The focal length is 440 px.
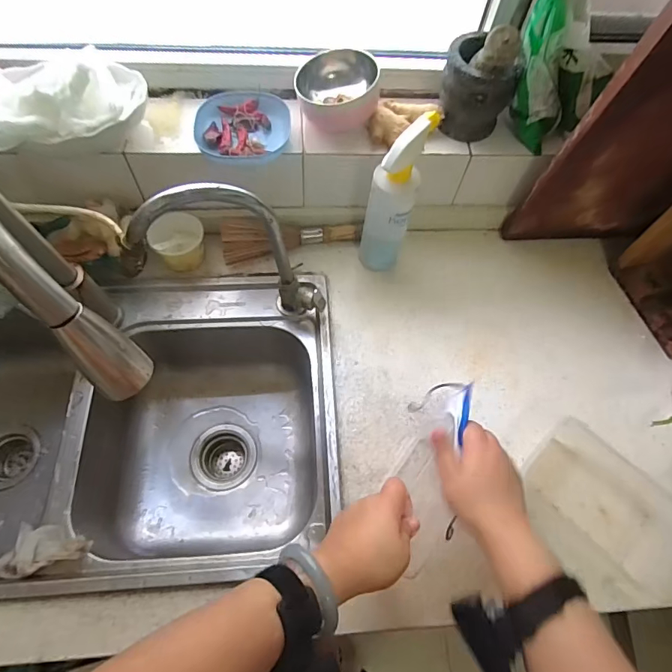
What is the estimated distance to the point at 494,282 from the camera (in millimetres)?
748

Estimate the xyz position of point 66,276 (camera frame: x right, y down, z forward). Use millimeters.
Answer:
(-337, -74, 550)

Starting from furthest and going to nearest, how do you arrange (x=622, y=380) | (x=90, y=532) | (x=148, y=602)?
(x=622, y=380)
(x=90, y=532)
(x=148, y=602)

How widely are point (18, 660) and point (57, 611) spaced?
5.9 centimetres

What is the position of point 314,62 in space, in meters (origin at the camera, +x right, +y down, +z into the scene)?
(-0.031, -0.391, 0.629)

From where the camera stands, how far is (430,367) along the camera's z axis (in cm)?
66.1

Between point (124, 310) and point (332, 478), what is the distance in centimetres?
41.2

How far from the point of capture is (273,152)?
0.620m

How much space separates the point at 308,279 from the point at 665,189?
0.574 meters

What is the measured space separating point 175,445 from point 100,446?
0.446 ft

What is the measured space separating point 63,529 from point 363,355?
45.0 centimetres

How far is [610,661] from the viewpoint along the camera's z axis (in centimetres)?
32.8

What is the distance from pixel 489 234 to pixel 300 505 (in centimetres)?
57.7

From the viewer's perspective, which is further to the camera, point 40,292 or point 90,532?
point 90,532

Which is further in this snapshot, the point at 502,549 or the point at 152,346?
the point at 152,346

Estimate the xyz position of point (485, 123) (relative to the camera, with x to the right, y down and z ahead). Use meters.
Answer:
(0.222, -0.316, 0.654)

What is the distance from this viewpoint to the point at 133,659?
0.272 meters

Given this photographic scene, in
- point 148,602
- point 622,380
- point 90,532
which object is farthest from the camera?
point 622,380

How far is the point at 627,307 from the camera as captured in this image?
74.0cm

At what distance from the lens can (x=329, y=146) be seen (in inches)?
25.17

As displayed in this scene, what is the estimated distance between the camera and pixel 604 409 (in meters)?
0.649

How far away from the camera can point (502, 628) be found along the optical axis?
0.374 meters

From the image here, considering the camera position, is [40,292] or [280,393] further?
[280,393]
